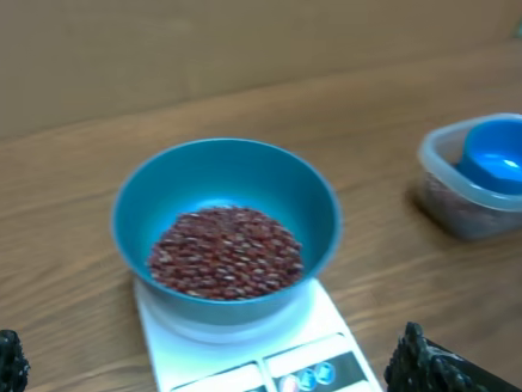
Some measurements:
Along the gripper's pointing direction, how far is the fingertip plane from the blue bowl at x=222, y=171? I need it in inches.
10.7 in in the pointing direction.
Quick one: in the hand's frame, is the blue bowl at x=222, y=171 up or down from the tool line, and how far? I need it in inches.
The gripper should go 2.0 in down.
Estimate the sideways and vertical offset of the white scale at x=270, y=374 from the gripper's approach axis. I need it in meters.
It's 0.042 m right and 0.159 m down.
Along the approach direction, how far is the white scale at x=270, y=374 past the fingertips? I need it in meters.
0.135 m in the pointing direction.
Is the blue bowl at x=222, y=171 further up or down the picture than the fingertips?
The blue bowl at x=222, y=171 is further up in the picture.
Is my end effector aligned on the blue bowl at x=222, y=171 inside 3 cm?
no
